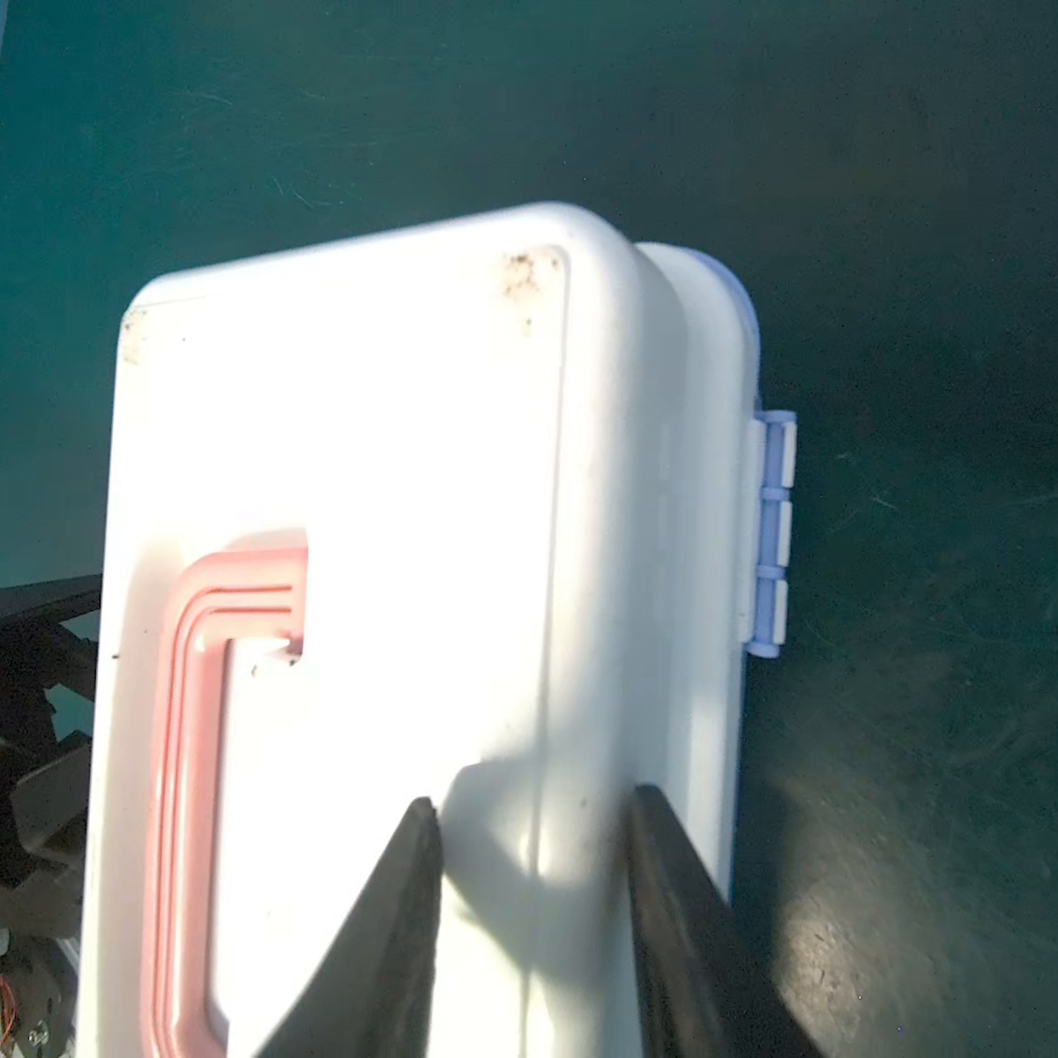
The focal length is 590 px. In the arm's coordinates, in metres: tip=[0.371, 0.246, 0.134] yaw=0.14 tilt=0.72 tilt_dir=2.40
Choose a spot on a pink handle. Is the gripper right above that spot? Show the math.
Pink handle: at (237, 597)
Where the gripper would land: (510, 841)
Gap right in the picture ≈ -0.064 m
Gap up in the picture ≈ 0.034 m
Picture right, in the arm's axes = (cos(yaw), sin(yaw)) = (cos(0.14), sin(0.14)) = (0.990, 0.140)
Picture up, in the arm's axes = (-sin(yaw), cos(yaw)) = (-0.140, 0.990)
Move = gap right × picture right + gap up × picture up = -0.064 × (0.990, 0.140) + 0.034 × (-0.140, 0.990) = (-0.068, 0.025) m
New position = tip + move = (0.371, 0.246) + (-0.068, 0.025) = (0.303, 0.271) m
Distance to move = √((-0.068)² + 0.025²) = 0.072 m
Lined up (within 0.02 m)? 0.072 ≥ 0.02, so no
